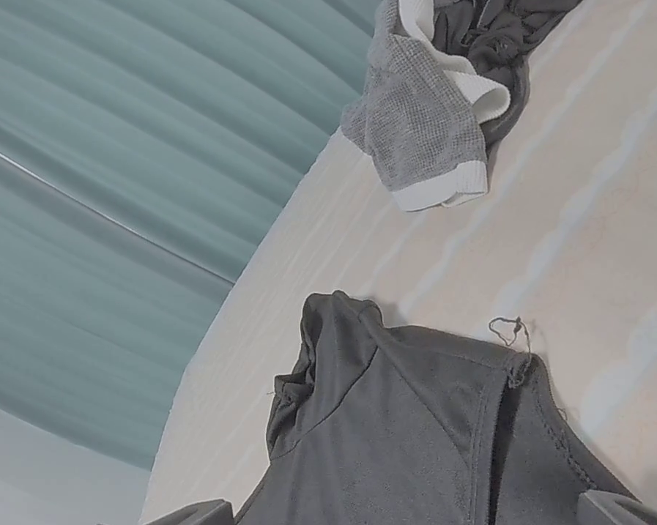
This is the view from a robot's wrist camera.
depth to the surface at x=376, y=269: 343 mm.
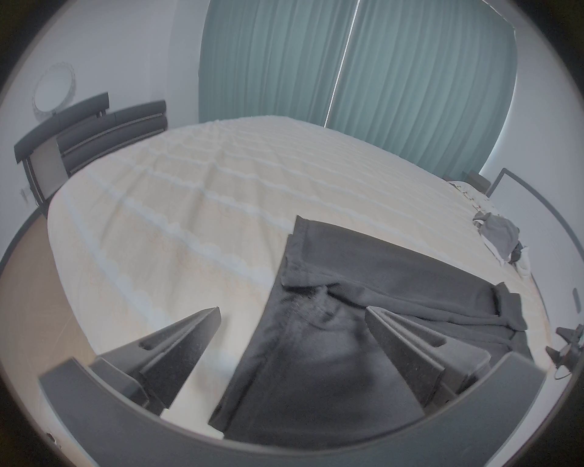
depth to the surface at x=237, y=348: 93 mm.
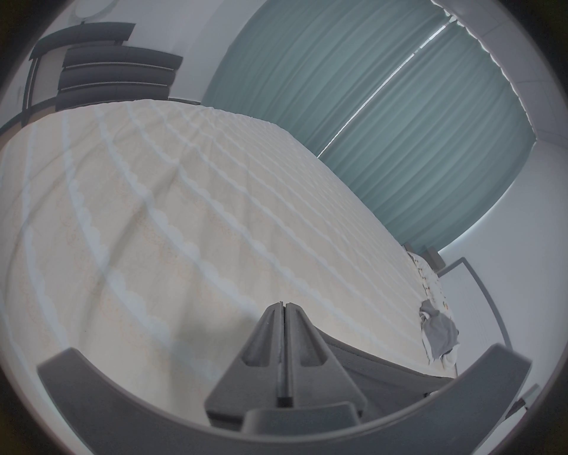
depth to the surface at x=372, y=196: 1366 mm.
